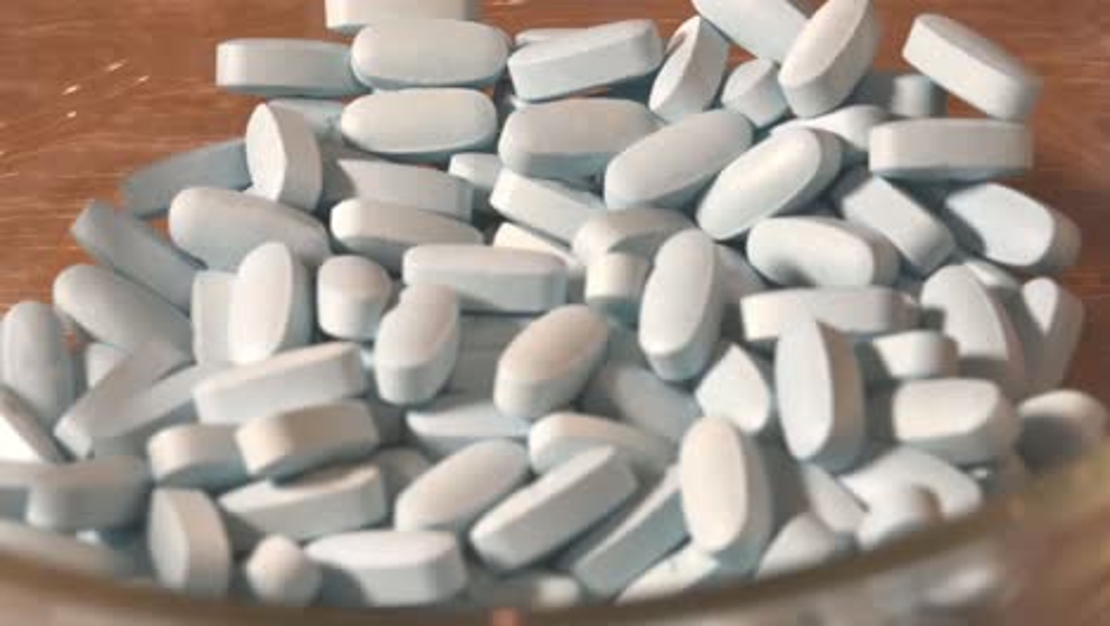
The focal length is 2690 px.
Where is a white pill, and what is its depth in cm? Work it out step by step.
Pixel: (826, 311)
Edge pixels: (741, 314), (916, 309)
Size in pixels = √((916 - 741)² + (314 - 309)²) = 175 px
True size ≈ 1.9 cm
Distance from the camera = focal length × true size / size in pixels = 2690 × 1.9 / 175 = 29.2 cm
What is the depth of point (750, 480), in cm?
27.1
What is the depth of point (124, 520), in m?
0.281
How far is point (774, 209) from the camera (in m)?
0.310
